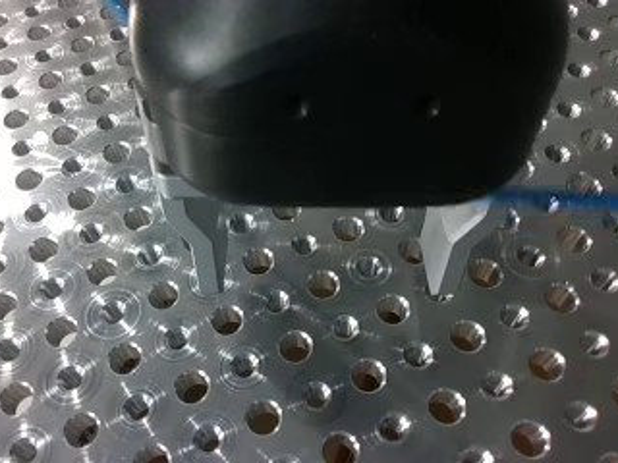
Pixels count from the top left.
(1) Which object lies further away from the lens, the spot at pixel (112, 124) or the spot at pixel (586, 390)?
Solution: spot at pixel (112, 124)
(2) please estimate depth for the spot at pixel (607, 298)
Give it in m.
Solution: 0.162
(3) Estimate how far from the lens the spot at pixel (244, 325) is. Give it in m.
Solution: 0.159
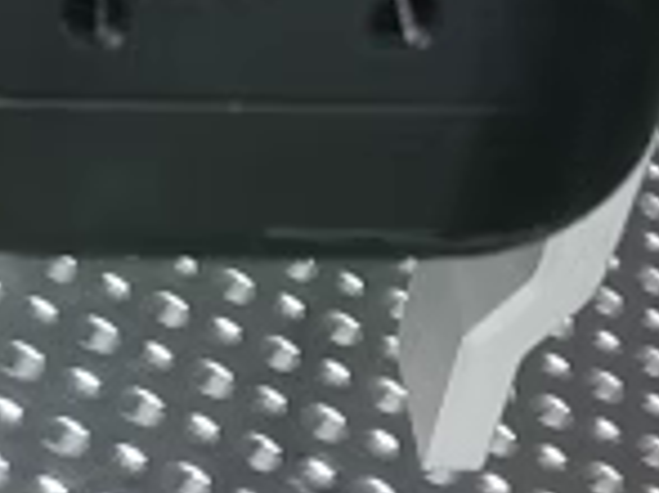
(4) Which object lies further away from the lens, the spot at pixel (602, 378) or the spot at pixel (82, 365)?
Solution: spot at pixel (602, 378)
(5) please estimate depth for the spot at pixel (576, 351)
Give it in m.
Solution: 0.350
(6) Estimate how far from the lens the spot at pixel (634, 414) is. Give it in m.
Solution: 0.346
